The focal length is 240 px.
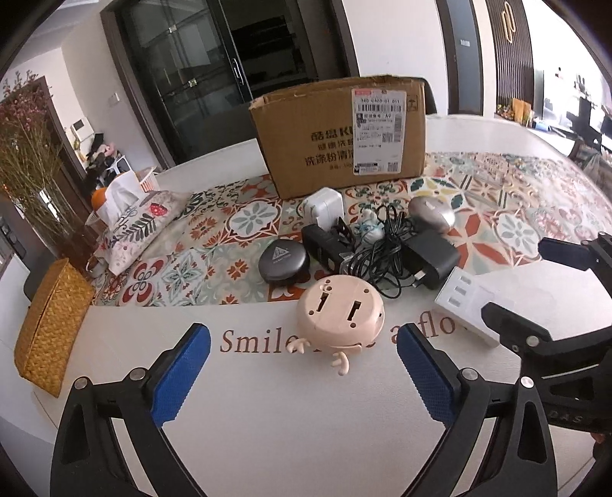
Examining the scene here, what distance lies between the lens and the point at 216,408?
0.562 ft

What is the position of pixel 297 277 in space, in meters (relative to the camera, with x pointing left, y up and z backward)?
(0.006, -0.017, -0.232)

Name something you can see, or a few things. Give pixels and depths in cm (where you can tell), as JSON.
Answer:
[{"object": "yellow woven basket", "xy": [50, 329]}, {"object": "dark round case", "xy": [283, 260], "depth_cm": 23.3}, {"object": "white table", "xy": [268, 440], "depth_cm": 14.6}, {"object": "soft tissue pouch", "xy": [134, 226], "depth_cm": 34.6}, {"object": "white plug block", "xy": [325, 207], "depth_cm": 25.6}, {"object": "pink round toy", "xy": [340, 310], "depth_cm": 17.4}]

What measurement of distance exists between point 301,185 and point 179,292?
22.9 centimetres

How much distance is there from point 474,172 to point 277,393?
17.15 inches

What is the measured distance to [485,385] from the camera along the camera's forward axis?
2.16 inches

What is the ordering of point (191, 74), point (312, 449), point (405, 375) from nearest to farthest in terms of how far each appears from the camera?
point (312, 449) → point (405, 375) → point (191, 74)

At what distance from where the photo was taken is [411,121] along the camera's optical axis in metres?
0.253

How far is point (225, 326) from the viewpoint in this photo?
0.752 feet

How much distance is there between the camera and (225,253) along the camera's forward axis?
12.12 inches

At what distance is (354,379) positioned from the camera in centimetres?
16.8

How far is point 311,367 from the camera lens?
18.2cm

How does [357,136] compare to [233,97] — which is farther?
[233,97]

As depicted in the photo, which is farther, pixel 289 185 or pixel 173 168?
pixel 173 168

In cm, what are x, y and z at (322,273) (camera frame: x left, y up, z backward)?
(-2.0, -1.4, -24.6)

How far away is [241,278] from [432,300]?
0.206 meters

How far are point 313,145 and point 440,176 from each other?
0.212m

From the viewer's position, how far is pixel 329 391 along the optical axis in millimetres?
165
